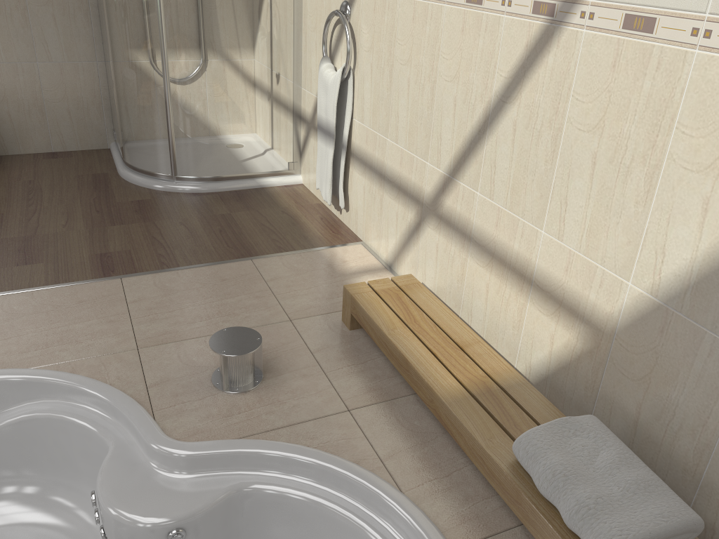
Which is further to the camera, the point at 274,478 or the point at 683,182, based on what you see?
the point at 274,478

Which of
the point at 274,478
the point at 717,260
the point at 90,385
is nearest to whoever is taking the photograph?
the point at 717,260

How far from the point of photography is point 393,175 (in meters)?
2.38

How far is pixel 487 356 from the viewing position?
176 centimetres

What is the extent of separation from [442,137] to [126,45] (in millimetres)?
1767

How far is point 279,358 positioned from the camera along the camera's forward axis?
193 cm

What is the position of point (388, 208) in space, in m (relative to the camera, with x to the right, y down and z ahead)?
(0.12, -0.24, 2.46)

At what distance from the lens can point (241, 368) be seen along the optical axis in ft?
5.79

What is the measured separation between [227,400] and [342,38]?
5.36 feet

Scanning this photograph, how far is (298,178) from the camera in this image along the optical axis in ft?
11.0

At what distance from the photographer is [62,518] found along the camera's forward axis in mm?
1815

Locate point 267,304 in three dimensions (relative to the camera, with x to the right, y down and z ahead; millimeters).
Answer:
(-326, 124, 2219)

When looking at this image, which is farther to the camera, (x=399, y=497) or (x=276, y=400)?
(x=276, y=400)

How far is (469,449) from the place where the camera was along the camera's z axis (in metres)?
1.49

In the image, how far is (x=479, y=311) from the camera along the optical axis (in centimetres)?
198

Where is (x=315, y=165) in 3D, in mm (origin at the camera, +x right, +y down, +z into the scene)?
(-222, -526, 3144)

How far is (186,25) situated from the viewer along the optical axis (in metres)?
2.83

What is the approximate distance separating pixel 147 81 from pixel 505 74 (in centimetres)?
194

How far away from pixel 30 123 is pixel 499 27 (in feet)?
9.45

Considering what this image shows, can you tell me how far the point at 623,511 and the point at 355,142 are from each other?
1.86 meters

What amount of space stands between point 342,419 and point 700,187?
1.03m

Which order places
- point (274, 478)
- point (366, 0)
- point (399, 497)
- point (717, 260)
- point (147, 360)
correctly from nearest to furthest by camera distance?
point (717, 260)
point (399, 497)
point (274, 478)
point (147, 360)
point (366, 0)

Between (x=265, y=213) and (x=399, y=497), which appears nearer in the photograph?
(x=399, y=497)
